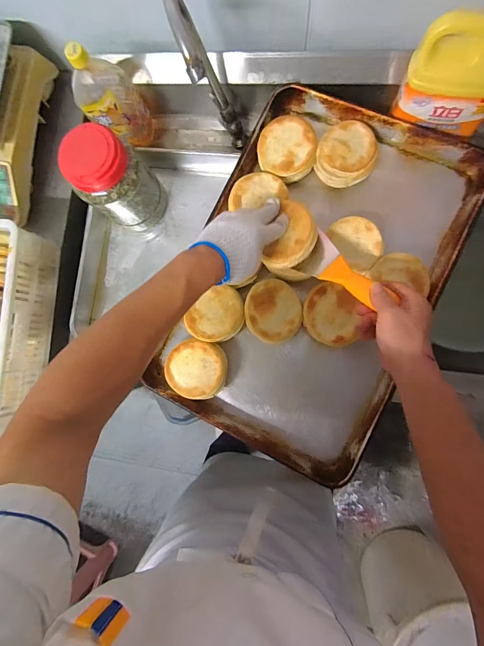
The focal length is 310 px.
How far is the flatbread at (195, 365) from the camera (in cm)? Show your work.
Edge pixels: (163, 369), (227, 369)
True size ≈ 11.4 cm
Size in pixels = 227 − 163 = 64 px
Distance = focal length × true size ÷ size in pixels = 310 × 11.4 ÷ 64 = 55.2 cm
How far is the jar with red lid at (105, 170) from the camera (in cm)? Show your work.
Edge pixels: (63, 136), (160, 219)
True size ≈ 24.3 cm
Size in pixels = √((160 − 63)² + (219 − 136)²) = 128 px
Distance = focal length × true size ÷ size in pixels = 310 × 24.3 ÷ 128 = 58.9 cm
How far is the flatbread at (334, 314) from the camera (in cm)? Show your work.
Edge pixels: (330, 282), (330, 347)
True size ≈ 10.8 cm
Size in pixels = 347 − 282 = 65 px
Distance = focal length × true size ÷ size in pixels = 310 × 10.8 ÷ 65 = 51.5 cm
